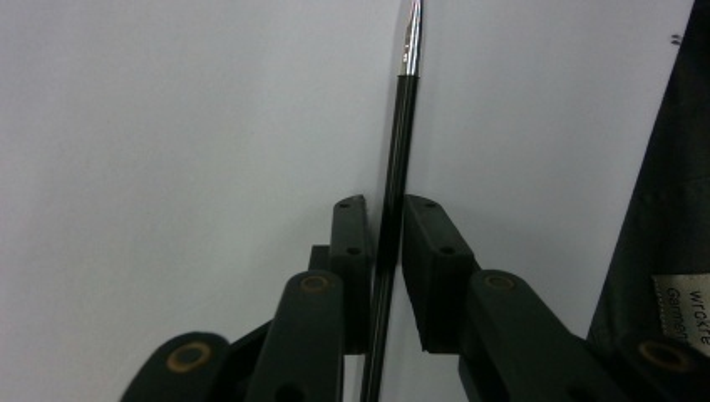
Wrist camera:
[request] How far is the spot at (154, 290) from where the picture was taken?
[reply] about 115 millimeters
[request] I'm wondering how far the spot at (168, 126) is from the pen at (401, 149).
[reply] about 71 millimeters
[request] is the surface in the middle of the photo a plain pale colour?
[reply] yes, plain pale grey-white
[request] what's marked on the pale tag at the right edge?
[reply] it has dark printed lettering on it, partly cut off by the edge of the photo.
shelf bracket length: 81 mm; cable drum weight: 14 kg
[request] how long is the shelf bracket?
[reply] 81 mm
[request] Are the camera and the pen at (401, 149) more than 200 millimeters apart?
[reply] no
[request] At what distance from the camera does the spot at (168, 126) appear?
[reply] about 110 millimeters
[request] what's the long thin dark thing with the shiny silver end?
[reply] a thin black stick, maybe a pen or brush
